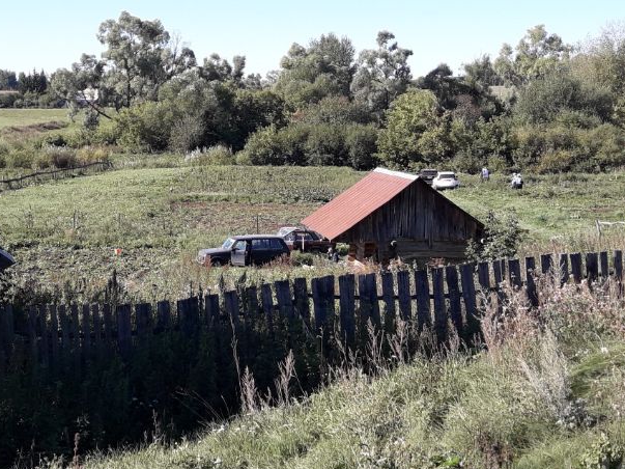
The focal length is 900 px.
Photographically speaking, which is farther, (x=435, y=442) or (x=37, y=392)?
(x=37, y=392)

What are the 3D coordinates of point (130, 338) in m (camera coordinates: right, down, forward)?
(-1.76, 1.01, 8.54)

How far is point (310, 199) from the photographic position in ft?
156

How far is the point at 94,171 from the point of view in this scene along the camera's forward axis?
64.3 m

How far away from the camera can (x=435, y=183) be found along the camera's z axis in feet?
183

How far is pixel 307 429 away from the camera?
634cm

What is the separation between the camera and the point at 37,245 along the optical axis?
30.7 metres

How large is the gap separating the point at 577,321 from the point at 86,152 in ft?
218

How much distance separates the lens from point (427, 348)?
891 cm

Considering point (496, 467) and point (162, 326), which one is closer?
point (496, 467)

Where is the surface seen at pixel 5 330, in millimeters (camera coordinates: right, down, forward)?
(-2850, 898, 8092)

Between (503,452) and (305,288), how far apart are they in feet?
13.4

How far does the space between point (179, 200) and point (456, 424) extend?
133 ft

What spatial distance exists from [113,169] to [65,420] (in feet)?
198

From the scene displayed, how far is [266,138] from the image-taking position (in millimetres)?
69410

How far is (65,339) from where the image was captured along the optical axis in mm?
8346

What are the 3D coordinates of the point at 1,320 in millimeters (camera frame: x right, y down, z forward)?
(-2891, 802, 8091)

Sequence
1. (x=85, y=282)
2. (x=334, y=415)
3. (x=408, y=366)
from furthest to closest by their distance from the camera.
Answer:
(x=85, y=282), (x=408, y=366), (x=334, y=415)

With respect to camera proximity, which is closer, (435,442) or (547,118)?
(435,442)

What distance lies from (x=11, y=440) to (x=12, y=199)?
43.6 metres

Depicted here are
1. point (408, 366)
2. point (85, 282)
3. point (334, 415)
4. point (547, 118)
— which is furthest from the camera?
point (547, 118)

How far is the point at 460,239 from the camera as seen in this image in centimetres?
2552

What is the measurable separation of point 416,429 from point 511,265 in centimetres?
431
